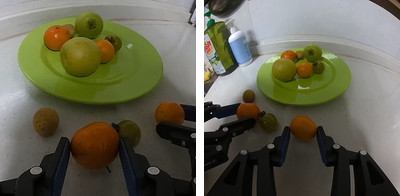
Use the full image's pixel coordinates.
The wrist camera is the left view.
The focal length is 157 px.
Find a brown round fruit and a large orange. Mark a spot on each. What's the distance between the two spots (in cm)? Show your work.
Brown round fruit: pixel (46, 122), depth ≈ 13.9 cm
Large orange: pixel (94, 145), depth ≈ 10.7 cm
Gap in the image plane ≈ 4.6 cm
Depth gap = 13.9 - 10.7 = 3.2 cm
Total distance = sqrt(gap in the image plane^2 + depth gap^2) = sqrt(4.6^2 + 3.2^2) = 5.6 cm
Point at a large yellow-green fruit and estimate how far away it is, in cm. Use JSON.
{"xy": [80, 57], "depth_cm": 17.4}
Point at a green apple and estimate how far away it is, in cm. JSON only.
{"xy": [89, 25], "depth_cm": 24.1}
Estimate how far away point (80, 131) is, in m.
0.12
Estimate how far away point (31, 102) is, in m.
0.17
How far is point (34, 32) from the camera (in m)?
0.24
